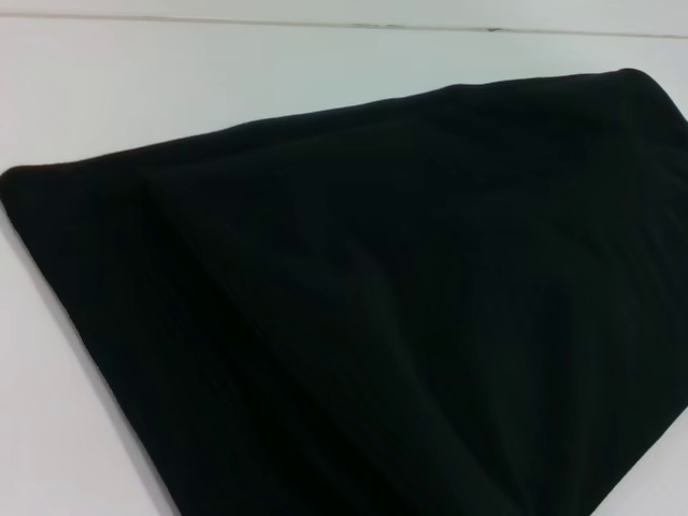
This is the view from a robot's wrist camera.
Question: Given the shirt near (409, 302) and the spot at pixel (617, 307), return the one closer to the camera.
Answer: the shirt near (409, 302)

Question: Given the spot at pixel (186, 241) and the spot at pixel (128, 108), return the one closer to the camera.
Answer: the spot at pixel (186, 241)

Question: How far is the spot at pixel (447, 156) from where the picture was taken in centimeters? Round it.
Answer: 36 cm

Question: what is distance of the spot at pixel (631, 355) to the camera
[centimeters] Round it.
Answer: 32 cm

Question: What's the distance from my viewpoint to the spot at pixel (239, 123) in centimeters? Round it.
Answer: 32 cm

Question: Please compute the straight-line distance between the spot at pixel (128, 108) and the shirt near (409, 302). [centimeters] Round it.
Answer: 15 cm

